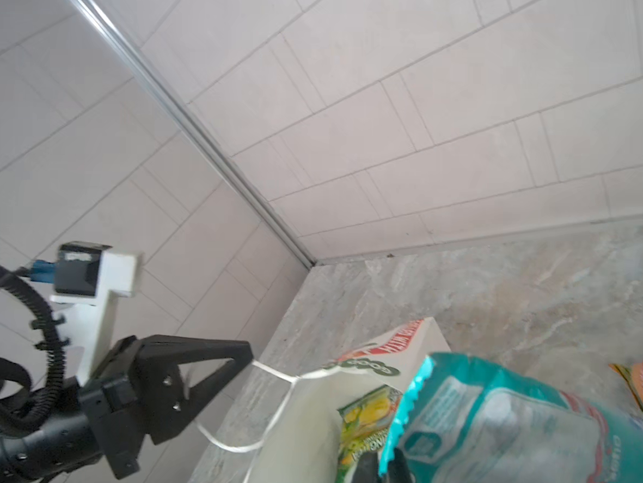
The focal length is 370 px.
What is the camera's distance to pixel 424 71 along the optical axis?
0.541 m

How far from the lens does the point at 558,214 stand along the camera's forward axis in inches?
22.73

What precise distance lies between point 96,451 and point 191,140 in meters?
0.718

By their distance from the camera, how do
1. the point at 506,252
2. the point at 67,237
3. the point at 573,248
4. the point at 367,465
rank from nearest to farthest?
the point at 367,465, the point at 573,248, the point at 506,252, the point at 67,237

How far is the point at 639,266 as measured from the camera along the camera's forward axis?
17.26 inches

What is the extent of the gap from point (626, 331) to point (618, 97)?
28.0 centimetres

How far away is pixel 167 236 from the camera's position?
33.48 inches

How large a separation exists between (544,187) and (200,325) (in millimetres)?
753

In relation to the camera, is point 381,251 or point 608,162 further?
point 381,251

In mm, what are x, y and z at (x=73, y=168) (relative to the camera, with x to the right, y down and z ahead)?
(-443, -123, 763)

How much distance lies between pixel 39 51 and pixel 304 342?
690 millimetres

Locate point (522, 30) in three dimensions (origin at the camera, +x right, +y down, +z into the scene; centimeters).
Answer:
(25.5, -24.8, 44.0)

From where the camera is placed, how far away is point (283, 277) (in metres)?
1.022

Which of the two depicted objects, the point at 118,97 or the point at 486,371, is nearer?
the point at 486,371

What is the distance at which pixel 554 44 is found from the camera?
16.95 inches

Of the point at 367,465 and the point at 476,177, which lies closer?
the point at 367,465

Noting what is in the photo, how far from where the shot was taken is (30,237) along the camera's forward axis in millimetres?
713

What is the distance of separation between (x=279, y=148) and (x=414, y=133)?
31.8 cm

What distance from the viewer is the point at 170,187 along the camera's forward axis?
86.6 cm

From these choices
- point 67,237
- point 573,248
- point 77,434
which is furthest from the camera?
point 67,237

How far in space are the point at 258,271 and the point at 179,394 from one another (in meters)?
0.662

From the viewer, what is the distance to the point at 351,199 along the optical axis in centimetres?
81.7

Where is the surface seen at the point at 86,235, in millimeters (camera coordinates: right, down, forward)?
(-425, -8, 762)
